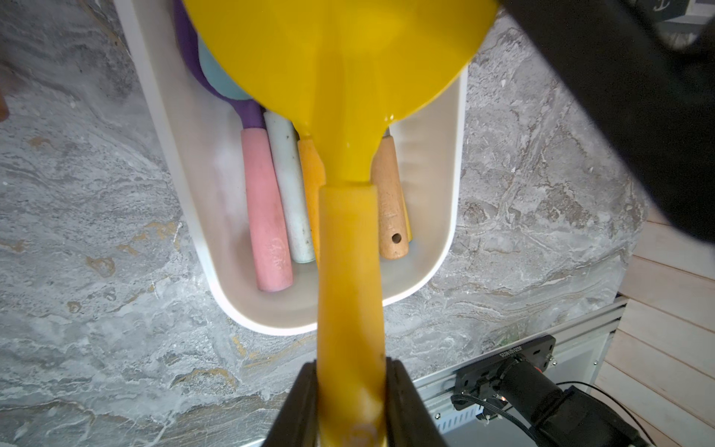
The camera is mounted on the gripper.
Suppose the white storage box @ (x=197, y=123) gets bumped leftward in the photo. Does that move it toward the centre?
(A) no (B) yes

A

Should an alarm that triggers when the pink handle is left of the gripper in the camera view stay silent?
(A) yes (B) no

B

